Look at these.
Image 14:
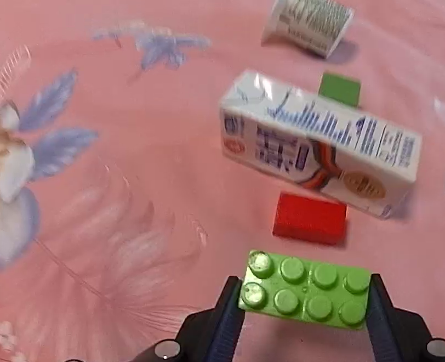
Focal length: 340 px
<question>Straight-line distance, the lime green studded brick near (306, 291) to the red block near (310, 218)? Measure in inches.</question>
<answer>3.3 in</answer>
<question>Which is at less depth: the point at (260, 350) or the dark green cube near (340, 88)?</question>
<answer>the point at (260, 350)</answer>
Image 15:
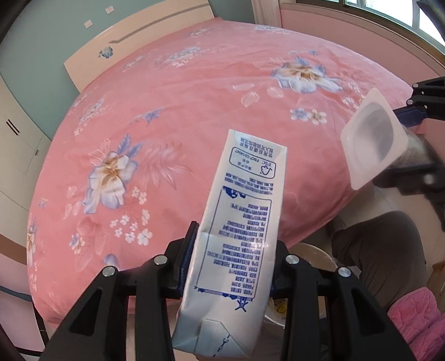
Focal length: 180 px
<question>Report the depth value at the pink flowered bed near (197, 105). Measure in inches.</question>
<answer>17.5 in</answer>
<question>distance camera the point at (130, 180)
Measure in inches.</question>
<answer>14.0 in</answer>
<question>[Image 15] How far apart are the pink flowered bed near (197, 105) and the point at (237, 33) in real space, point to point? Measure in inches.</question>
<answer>32.5 in</answer>
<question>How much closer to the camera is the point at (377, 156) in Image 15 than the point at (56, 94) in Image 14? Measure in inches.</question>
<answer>7.3 in</answer>
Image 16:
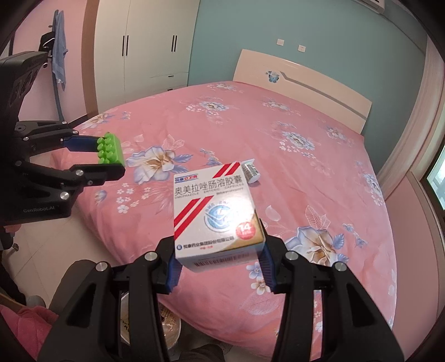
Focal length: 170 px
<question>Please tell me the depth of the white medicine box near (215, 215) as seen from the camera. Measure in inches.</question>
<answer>3.3 in</answer>
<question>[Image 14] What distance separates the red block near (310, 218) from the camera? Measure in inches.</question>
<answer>7.1 in</answer>
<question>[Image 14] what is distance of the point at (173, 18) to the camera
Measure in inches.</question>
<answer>12.6 in</answer>
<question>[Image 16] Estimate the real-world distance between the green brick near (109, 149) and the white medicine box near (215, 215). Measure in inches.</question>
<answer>4.9 in</answer>
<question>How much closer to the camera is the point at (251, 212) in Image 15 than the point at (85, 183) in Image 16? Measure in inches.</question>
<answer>1.0 in</answer>
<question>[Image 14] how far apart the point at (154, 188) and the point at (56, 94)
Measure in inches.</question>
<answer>5.9 in</answer>
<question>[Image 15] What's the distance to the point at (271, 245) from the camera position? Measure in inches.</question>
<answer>3.0 in</answer>
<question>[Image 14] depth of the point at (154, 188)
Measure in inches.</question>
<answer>8.4 in</answer>
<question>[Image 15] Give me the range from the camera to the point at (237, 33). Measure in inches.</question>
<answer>32.6 in</answer>
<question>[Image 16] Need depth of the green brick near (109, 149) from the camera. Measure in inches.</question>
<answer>5.3 in</answer>
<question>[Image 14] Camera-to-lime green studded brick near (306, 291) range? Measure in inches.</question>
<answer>4.0 in</answer>
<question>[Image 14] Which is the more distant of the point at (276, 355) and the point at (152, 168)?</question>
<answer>the point at (152, 168)</answer>
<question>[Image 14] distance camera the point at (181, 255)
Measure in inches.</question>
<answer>7.4 in</answer>
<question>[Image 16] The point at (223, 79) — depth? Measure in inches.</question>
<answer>86.1 in</answer>
